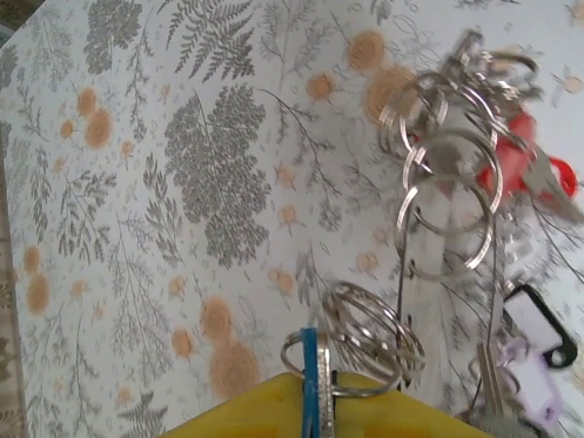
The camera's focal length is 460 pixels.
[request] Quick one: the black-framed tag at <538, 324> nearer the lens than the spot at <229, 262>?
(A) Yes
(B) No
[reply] (A)
